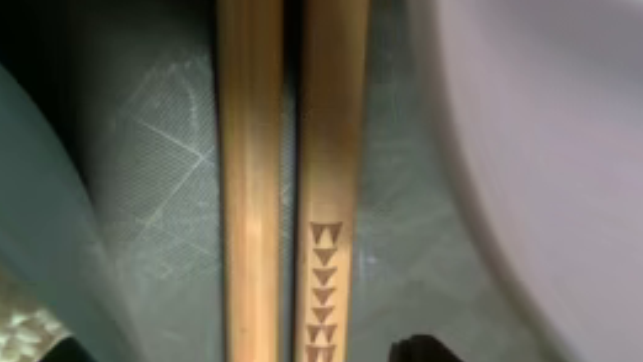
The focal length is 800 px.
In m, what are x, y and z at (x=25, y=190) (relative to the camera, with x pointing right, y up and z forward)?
(-0.029, -0.001, 0.075)

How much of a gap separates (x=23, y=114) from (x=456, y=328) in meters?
0.076

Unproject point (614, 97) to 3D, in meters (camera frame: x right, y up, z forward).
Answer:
(0.038, 0.011, 0.108)

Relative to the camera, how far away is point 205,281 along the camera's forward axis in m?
0.115

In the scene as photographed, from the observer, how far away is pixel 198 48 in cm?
9.4

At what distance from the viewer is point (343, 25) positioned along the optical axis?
0.094m

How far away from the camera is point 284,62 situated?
0.096 m

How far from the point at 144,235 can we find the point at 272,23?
3.5cm

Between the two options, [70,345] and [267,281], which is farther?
[267,281]

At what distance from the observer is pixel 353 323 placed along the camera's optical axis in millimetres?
125

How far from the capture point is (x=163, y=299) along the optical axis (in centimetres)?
11.5

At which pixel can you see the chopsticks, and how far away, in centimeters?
(333, 25), 9.4 centimeters

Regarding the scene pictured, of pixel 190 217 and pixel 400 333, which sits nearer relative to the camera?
pixel 190 217

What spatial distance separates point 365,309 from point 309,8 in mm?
51

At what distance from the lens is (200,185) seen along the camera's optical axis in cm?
10.5

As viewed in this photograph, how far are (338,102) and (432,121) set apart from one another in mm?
14

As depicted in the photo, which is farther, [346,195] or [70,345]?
[346,195]

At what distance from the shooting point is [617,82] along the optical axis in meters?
0.107
